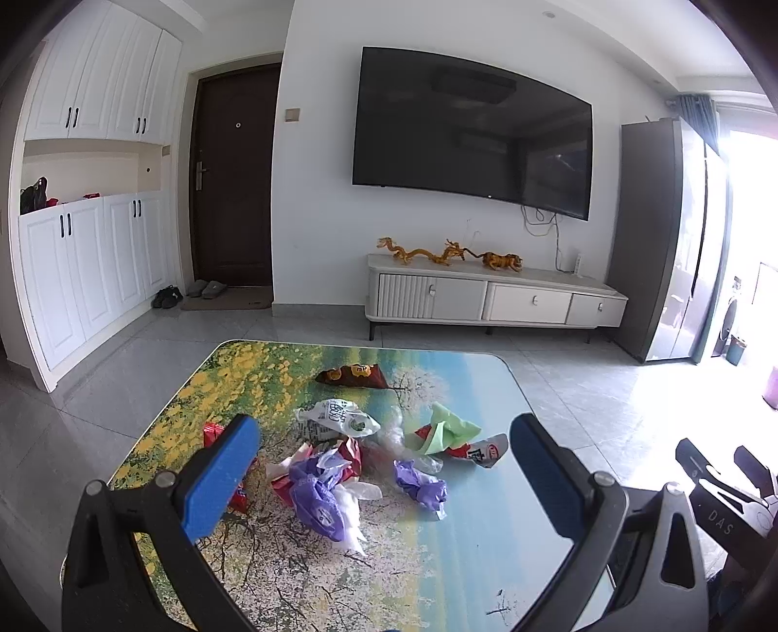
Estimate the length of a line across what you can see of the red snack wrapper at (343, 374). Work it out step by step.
True span ≈ 10.4 cm
Endpoints: (319, 373), (384, 376)
Span in pixels = √((384 − 319)² + (376 − 373)²) = 65 px
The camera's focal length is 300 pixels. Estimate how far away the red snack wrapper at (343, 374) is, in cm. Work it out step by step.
Distance from the camera = focal length × true span / span in pixels = 300 × 10.4 / 65 = 48.0 cm
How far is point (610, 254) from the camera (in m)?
1.822
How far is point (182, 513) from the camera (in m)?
0.051
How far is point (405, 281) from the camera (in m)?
1.511
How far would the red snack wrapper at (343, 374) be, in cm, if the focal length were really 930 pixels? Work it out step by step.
Distance from the camera = focal length × true span / span in pixels = 930 × 10.4 / 65 = 148.8 cm
